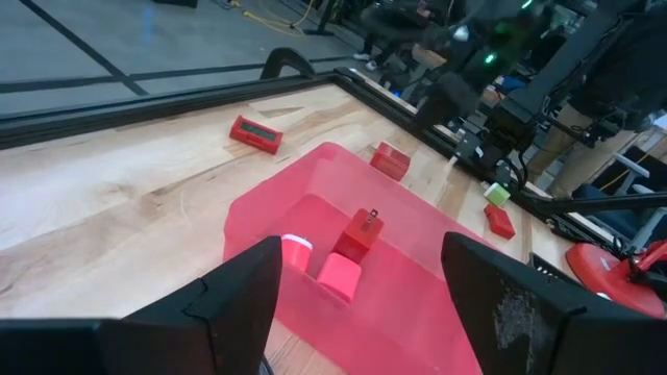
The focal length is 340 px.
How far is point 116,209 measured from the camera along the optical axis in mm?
272

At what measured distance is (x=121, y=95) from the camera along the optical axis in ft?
6.180

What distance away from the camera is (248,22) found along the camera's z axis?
392.1cm

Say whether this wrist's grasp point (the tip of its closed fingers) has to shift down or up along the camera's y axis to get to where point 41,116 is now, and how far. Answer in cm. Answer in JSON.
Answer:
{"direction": "up", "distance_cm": 8.5}

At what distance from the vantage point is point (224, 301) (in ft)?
0.208

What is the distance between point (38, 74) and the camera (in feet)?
5.644

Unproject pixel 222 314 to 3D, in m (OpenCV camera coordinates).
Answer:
(-0.021, 0.023, 0.062)

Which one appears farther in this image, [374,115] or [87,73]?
[87,73]

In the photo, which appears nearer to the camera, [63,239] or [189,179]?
[63,239]

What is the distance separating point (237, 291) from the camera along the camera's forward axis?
0.068 meters

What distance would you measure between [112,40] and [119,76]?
529 mm

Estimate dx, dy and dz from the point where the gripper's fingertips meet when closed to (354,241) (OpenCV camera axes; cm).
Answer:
(0.6, 2.4, 18.3)

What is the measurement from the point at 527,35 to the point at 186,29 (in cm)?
328.5

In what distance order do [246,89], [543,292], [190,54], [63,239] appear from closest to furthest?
[543,292] → [63,239] → [246,89] → [190,54]

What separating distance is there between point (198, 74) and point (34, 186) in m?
2.481

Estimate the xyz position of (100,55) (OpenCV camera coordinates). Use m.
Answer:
(-1.478, -0.850, 2.097)

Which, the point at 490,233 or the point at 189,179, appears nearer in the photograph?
the point at 189,179

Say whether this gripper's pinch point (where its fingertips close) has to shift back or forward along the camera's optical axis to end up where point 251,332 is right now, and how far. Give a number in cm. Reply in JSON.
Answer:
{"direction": "back", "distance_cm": 3.2}

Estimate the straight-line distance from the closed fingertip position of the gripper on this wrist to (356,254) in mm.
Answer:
195

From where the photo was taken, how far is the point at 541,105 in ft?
1.880

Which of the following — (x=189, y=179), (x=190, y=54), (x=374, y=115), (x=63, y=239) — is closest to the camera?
(x=63, y=239)

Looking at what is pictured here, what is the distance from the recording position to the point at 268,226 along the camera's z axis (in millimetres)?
326

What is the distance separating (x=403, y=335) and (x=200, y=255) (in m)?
0.187

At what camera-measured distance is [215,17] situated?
3.577m

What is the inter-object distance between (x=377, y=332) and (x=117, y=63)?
2529 mm

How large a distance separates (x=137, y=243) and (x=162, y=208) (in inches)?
1.68

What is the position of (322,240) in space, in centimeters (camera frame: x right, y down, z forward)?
(-1.4, 5.1, 34.9)
